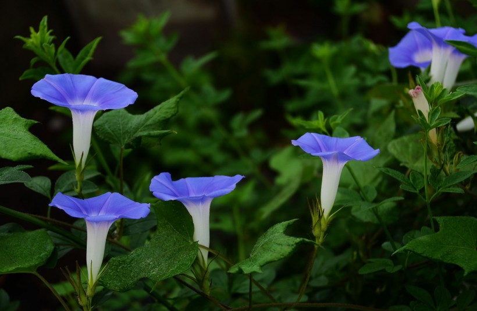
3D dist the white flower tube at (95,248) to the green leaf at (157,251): 3.3cm.
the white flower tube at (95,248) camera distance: 45.3cm.
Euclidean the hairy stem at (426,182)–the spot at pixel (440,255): 4.4cm.
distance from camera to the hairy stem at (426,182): 47.3cm.
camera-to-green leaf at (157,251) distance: 46.1cm.
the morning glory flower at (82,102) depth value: 47.9cm.
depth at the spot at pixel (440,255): 45.1cm.
